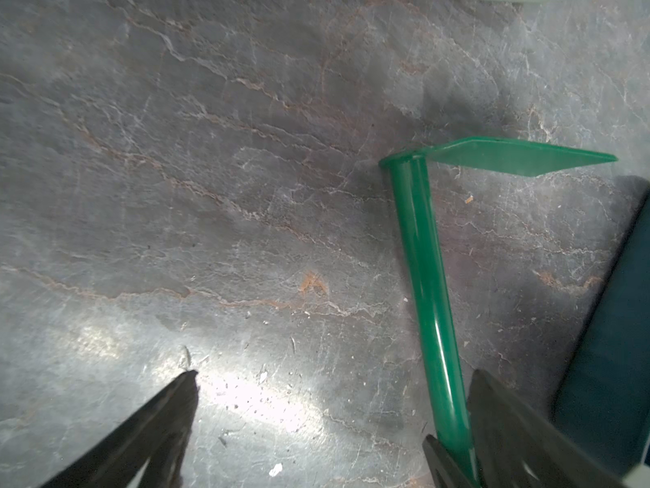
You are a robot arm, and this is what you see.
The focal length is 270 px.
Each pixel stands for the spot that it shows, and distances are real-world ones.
Q: How far is the point at [645, 299] to the point at [504, 125]?
A: approx. 8.8 inches
Q: Estimate how far from the lens the point at [249, 25] is.
A: approx. 5.5 inches
Q: Compute the depth of the point at [305, 332] in camera coordinates.
A: approx. 6.8 inches
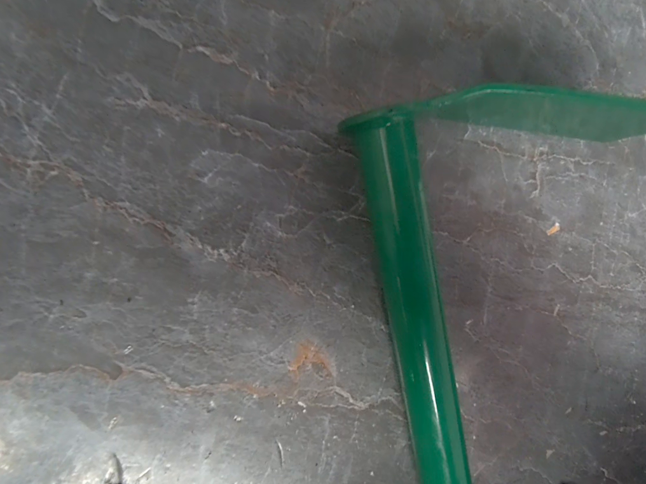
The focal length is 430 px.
Q: How far is the point at [447, 288] to the point at [159, 272]?
A: approx. 4.8 inches
Q: Estimate how far from the lens the point at [159, 272] is.
A: approx. 5.9 inches
Q: Compute the depth of the point at [433, 43] in camera coordinates.
A: approx. 7.4 inches
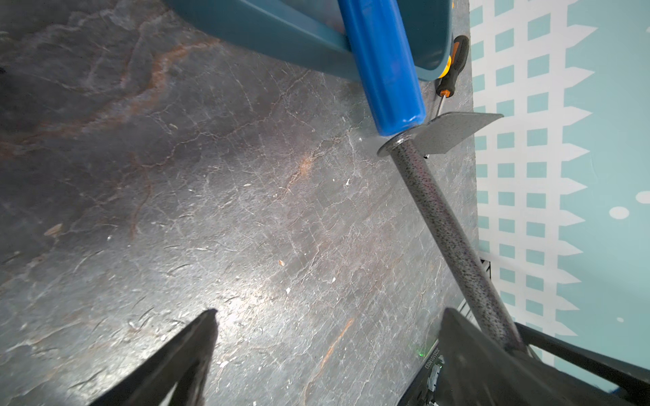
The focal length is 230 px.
Q: How far is the point at [567, 212] to the point at [103, 273]?
A: approx. 26.4 inches
Q: Estimate how far from the lens the point at [94, 50] is.
A: approx. 4.6 inches
Q: Compute the depth of the point at [567, 212] in camera coordinates.
A: approx. 17.3 inches
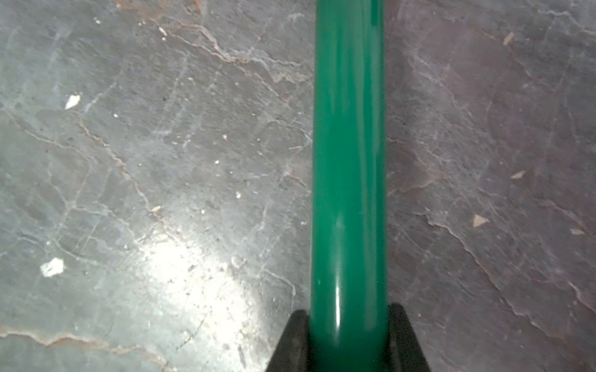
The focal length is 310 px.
Q: How far is the point at [546, 257] to the point at [471, 231]?
A: approx. 1.3 inches
Q: Estimate how far from the lens the point at [119, 349] is.
A: approx. 5.3 inches
Q: Compute the depth of the point at [546, 257] in camera coordinates.
A: approx. 4.6 inches
